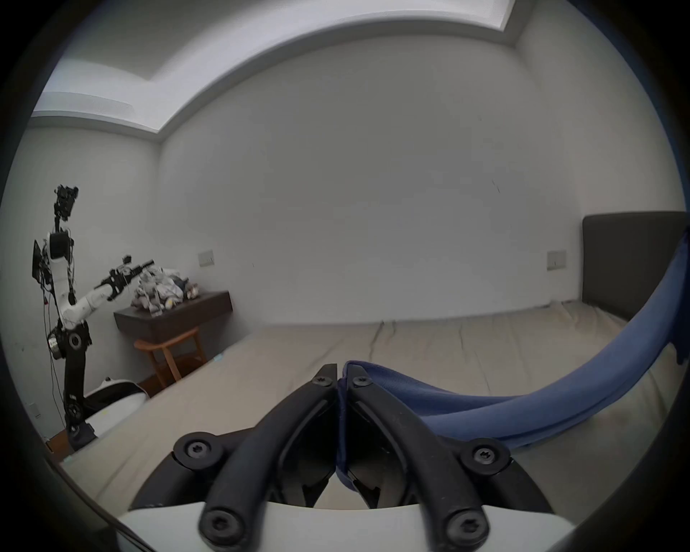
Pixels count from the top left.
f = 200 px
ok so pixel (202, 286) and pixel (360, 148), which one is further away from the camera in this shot pixel (202, 286)
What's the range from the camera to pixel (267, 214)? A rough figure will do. 105 cm
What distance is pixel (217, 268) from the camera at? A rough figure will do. 121 cm
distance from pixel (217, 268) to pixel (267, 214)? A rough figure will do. 54 cm
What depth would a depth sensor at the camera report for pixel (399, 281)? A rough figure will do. 95 cm
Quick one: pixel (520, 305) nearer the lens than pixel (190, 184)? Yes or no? yes
